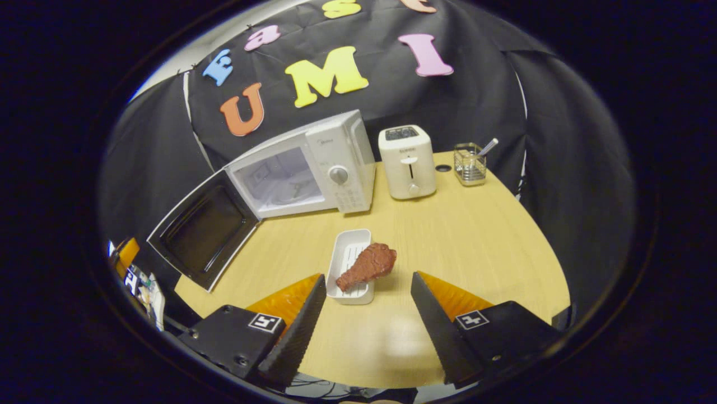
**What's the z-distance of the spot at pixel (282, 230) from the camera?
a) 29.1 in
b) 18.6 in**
b

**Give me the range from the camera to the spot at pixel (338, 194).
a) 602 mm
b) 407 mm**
b

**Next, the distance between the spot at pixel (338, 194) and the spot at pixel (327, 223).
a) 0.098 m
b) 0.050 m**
a

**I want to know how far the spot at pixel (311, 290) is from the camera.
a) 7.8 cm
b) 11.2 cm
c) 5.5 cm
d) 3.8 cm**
b

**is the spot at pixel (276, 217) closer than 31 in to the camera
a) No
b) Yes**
b

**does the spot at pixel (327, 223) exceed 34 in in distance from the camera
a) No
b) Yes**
a

